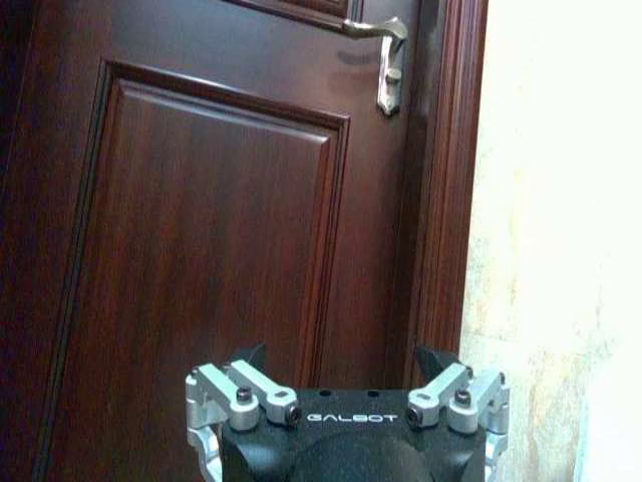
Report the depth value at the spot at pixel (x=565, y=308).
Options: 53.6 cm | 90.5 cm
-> 53.6 cm
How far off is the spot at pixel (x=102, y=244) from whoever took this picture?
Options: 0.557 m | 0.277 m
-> 0.557 m
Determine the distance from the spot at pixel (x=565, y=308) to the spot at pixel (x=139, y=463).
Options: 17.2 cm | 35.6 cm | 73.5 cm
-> 73.5 cm
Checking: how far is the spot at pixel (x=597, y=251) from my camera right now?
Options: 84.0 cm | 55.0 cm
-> 55.0 cm
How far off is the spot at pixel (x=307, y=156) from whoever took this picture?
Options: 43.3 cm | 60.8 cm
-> 60.8 cm
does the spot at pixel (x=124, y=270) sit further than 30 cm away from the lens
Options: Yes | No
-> Yes
